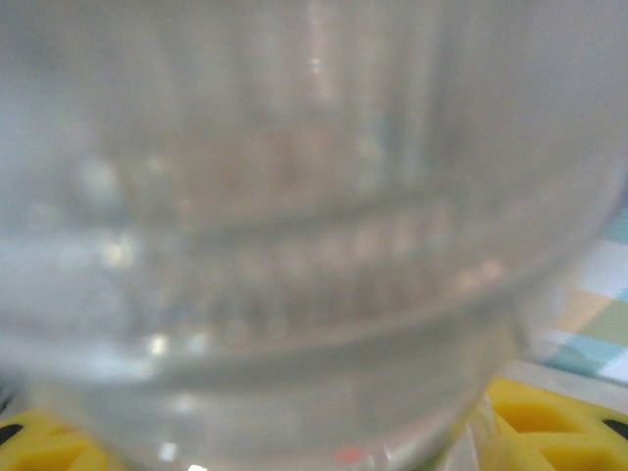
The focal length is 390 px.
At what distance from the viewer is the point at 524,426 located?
70mm

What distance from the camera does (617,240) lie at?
47.7 centimetres

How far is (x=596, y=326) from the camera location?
57.3cm

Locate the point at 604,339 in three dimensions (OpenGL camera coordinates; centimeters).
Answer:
(45.6, -15.7, -58.7)

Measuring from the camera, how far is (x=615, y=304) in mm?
542

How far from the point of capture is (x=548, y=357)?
0.63 metres

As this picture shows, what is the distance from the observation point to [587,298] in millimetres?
543

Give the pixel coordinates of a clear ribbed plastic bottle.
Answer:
(294, 216)

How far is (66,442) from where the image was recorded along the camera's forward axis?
0.191 ft

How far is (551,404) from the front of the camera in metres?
0.07

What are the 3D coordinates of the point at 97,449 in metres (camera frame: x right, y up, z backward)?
(-0.032, -0.033, -0.059)
